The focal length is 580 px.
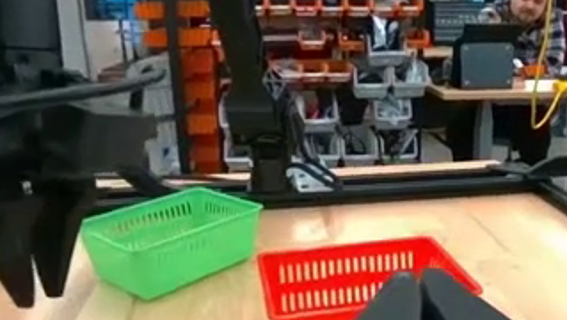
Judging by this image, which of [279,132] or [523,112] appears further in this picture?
[523,112]

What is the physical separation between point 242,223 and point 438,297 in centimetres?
49.9

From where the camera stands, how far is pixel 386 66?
6.973 feet

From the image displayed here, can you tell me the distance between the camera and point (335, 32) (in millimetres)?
2147

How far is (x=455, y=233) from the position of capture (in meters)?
0.635

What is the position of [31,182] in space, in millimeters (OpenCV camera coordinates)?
(-144, 13, 352)

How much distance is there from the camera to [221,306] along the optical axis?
50.8cm

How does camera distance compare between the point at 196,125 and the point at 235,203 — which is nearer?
the point at 235,203

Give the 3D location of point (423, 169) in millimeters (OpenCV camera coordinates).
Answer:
(211, 15, 848)

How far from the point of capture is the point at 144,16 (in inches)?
98.84

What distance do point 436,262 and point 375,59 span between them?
1706 mm

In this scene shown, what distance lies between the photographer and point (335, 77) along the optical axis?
2.123 metres

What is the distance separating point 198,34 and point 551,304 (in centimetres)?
208.1

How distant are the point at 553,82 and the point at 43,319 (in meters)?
2.110

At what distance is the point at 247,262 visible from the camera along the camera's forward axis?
1.953ft

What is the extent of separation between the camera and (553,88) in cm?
212.2

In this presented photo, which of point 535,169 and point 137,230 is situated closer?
point 137,230

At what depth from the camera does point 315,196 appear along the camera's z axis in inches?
29.58

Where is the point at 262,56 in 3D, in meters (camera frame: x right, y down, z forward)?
(-0.022, -0.120, 0.685)

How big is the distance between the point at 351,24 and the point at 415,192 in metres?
1.463

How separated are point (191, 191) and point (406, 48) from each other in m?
1.641

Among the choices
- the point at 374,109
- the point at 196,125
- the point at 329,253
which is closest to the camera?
the point at 329,253

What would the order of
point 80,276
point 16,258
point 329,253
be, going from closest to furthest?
point 16,258 → point 329,253 → point 80,276
